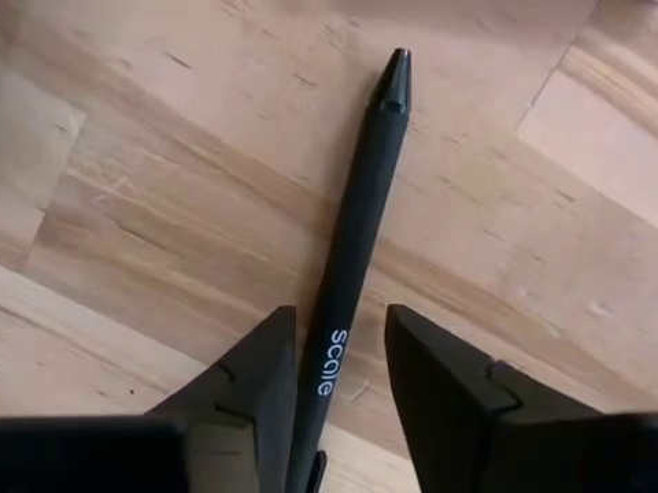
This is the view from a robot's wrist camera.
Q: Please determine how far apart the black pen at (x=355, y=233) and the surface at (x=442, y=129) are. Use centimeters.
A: 3.2 centimeters.
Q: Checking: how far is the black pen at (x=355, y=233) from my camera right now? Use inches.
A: 4.1 inches.
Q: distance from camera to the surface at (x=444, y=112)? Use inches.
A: 4.1 inches.
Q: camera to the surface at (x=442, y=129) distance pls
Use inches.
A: 4.1 inches.
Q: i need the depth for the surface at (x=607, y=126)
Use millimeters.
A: 108 millimeters.
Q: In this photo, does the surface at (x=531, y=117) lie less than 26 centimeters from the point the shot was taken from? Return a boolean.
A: True
